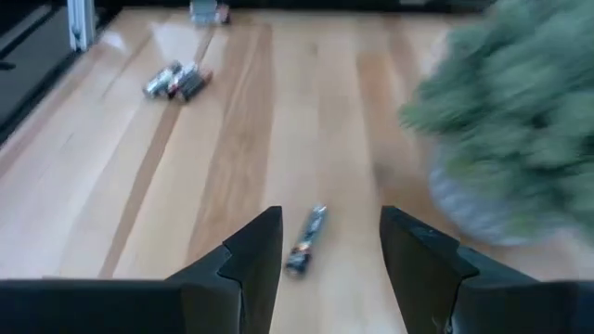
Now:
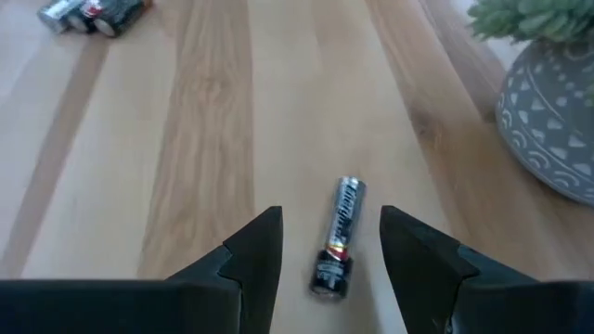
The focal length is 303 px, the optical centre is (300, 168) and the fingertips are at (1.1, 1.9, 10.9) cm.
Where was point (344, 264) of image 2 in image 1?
[305, 256]
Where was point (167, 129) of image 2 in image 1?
[212, 166]
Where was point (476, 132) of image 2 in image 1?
[417, 183]
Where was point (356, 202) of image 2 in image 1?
[321, 221]
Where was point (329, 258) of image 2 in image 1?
[298, 252]
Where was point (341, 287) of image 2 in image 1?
[301, 269]
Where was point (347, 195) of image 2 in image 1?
[315, 216]
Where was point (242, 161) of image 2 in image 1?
[257, 189]
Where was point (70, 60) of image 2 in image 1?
[156, 118]
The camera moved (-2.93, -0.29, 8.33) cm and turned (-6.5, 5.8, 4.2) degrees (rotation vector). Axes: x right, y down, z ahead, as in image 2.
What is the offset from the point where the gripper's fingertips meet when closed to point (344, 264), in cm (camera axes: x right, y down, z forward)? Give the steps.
In image 1: (305, 256)
Lens distortion: small
With the camera's turn undone = (305, 256) rotated by (6.5, -5.8, -4.2) degrees = (280, 220)
Parallax in x = 280 − 344 = -64 px
Pixels from centre = 280 − 300 = -20 px
Depth = (focal length × move right − pixels from centre × move ahead) / parallax = (303 × (-2.93) − (-20) × 8.33) / (-64) = (-887.79 − (-166.6)) / (-64) = -721.19 / (-64) = 11.3 cm
Right of the camera = (x − centre x) × depth / focal length = (344 − 300) × 11.3 / 303 = 1.6 cm
Down from the camera = (y − centre y) × depth / focal length = (264 − 168) × 11.3 / 303 = 3.6 cm
Offset = (right, down, depth) − fingertips = (1.6, 3.6, 11.3) − (1.1, 1.9, 10.9) = (0.5, 1.7, 0.4) cm
If I closed now, would that point be between the fingertips? maybe
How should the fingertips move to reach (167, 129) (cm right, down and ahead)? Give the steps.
In image 1: (212, 166)
Lens distortion: small
With the camera's turn undone = (212, 166) rotated by (6.5, -5.8, -4.2) degrees = (176, 139)
Parallax in y = 139 − 129 = 10 px
Pixels from centre = 139 − 168 = -29 px
Depth = (focal length × move down − pixels from centre × move ahead) / parallax = (303 × (-0.29) − (-29) × 8.33) / 10 = (-87.87 − (-241.57)) / 10 = 153.7 / 10 = 15.4 cm
Right of the camera = (x − centre x) × depth / focal length = (167 − 300) × 15.4 / 303 = -6.8 cm
Down from the camera = (y − centre y) × depth / focal length = (129 − 168) × 15.4 / 303 = -2.0 cm
Offset = (right, down, depth) − fingertips = (-6.8, -2.0, 15.4) − (1.1, 1.9, 10.9) = (-7.9, -3.9, 4.5) cm
If I closed now, would that point be between the fingertips? no
